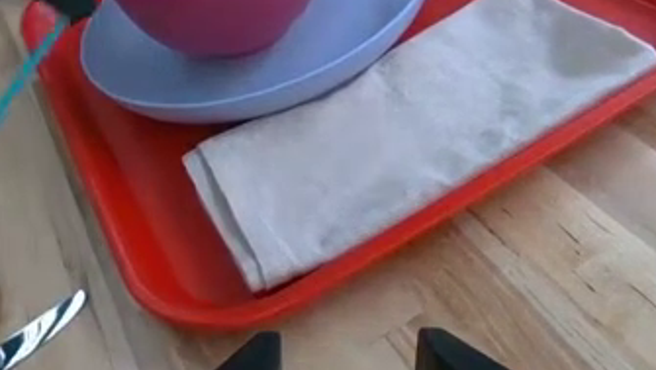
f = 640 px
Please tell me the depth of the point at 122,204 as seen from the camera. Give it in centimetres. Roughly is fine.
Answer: Approximately 36 centimetres.
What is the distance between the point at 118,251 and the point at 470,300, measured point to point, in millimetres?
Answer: Somewhere around 176 millimetres.
